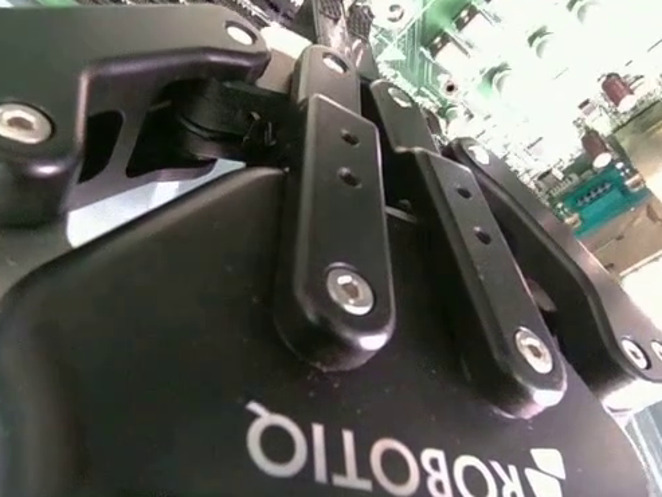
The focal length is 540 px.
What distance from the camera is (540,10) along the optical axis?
162mm

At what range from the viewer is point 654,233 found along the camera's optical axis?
19.0 cm

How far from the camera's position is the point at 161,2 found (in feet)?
0.505

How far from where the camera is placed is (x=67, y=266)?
6.6cm

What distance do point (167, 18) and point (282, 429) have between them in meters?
0.088

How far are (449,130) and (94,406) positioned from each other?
16.0 centimetres

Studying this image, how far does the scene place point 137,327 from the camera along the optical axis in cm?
6.3

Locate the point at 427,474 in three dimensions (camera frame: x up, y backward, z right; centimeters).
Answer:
(-2.9, -6.7, 1.2)

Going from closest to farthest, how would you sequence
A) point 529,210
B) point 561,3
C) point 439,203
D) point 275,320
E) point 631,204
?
point 275,320
point 439,203
point 529,210
point 561,3
point 631,204

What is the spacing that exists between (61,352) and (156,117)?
0.071 meters

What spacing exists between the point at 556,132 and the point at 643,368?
113 mm

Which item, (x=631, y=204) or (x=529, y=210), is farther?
(x=631, y=204)

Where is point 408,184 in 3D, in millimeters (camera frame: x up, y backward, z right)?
(13, -115, 16)

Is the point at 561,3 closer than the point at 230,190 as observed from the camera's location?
No

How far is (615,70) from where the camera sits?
0.578 ft

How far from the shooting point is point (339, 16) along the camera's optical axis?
15.2 cm

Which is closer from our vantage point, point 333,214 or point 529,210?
point 333,214

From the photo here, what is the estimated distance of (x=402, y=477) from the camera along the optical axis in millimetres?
65

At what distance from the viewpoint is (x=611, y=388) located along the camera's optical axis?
0.326 feet

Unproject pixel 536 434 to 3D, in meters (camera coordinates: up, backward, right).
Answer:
(-0.028, -0.081, 0.031)

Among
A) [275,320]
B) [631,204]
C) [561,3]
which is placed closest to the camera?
[275,320]

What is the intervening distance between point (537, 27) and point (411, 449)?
144mm

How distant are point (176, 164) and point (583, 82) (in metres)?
0.136
